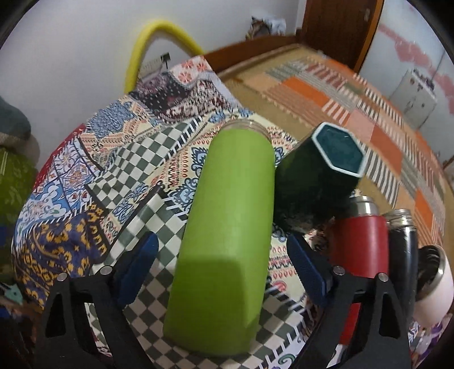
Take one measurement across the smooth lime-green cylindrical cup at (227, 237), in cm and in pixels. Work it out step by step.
Physical size ≈ 5.5 cm
Endpoints: (185, 228), (269, 246)
Size in pixels = sqrt((269 - 185)^2 + (246 - 228)^2) = 86 px
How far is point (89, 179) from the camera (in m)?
0.227
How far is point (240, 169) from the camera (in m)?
0.117
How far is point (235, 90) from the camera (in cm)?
52.2
